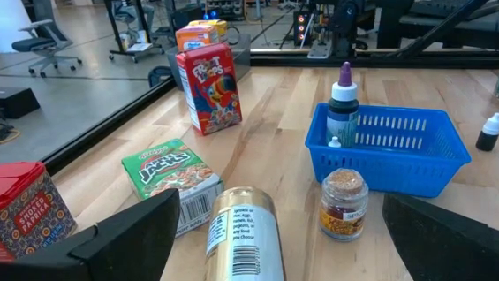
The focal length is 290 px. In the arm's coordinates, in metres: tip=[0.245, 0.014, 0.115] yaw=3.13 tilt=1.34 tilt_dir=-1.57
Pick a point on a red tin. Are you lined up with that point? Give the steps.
Red tin: pixel (11, 212)
Spot straight below the gripper: below the image
Error right in the image ≈ -0.233 m
Error up in the image ≈ 0.098 m
Image right, in the arm's axes = (cos(yaw), sin(yaw)) = (cos(3.13), sin(3.13)) = (-1.000, 0.012)
Image up, in the arm's axes = (-sin(yaw), cos(yaw)) = (-0.012, -1.000)
Move = error right × image right + error up × image up = -0.233 × (-1.000, 0.012) + 0.098 × (-0.012, -1.000) = (0.232, -0.101) m
Goal = tip + move = (0.245, 0.014) + (0.232, -0.101) = (0.477, -0.087) m
Length of the move = √(0.232² + (-0.101)²) = 0.253 m
Lined up (within 0.02 m)? 0.253 ≥ 0.02, so no
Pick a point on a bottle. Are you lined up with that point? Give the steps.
Bottle: pixel (343, 110)
Spot straight below the gripper: below the image
Error right in the image ≈ 0.098 m
Error up in the image ≈ 0.266 m
Image right, in the arm's axes = (cos(yaw), sin(yaw)) = (cos(3.13), sin(3.13)) = (-1.000, 0.012)
Image up, in the arm's axes = (-sin(yaw), cos(yaw)) = (-0.012, -1.000)
Move = error right × image right + error up × image up = 0.098 × (-1.000, 0.012) + 0.266 × (-0.012, -1.000) = (-0.101, -0.265) m
Goal = tip + move = (0.245, 0.014) + (-0.101, -0.265) = (0.144, -0.251) m
Length of the move = √((-0.101)² + (-0.265)²) = 0.284 m
Lined up (within 0.02 m)? 0.284 ≥ 0.02, so no
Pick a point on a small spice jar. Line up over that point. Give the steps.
Small spice jar: pixel (344, 205)
Spot straight below the gripper: below the image
Error right in the image ≈ 0.066 m
Error up in the image ≈ 0.123 m
Image right, in the arm's axes = (cos(yaw), sin(yaw)) = (cos(3.13), sin(3.13)) = (-1.000, 0.012)
Image up, in the arm's axes = (-sin(yaw), cos(yaw)) = (-0.012, -1.000)
Move = error right × image right + error up × image up = 0.066 × (-1.000, 0.012) + 0.123 × (-0.012, -1.000) = (-0.067, -0.122) m
Goal = tip + move = (0.245, 0.014) + (-0.067, -0.122) = (0.178, -0.108) m
Length of the move = √((-0.067)² + (-0.122)²) = 0.139 m
Lined up already (within 0.02 m)? 0.139 ≥ 0.02, so no
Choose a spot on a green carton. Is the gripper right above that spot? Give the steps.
Green carton: pixel (170, 170)
Spot straight below the gripper: below the image
Error right in the image ≈ -0.125 m
Error up in the image ≈ 0.199 m
Image right, in the arm's axes = (cos(yaw), sin(yaw)) = (cos(3.13), sin(3.13)) = (-1.000, 0.012)
Image up, in the arm's axes = (-sin(yaw), cos(yaw)) = (-0.012, -1.000)
Move = error right × image right + error up × image up = -0.125 × (-1.000, 0.012) + 0.199 × (-0.012, -1.000) = (0.123, -0.201) m
Goal = tip + move = (0.245, 0.014) + (0.123, -0.201) = (0.368, -0.187) m
Length of the move = √(0.123² + (-0.201)²) = 0.236 m
Lined up (within 0.02 m)? 0.236 ≥ 0.02, so no
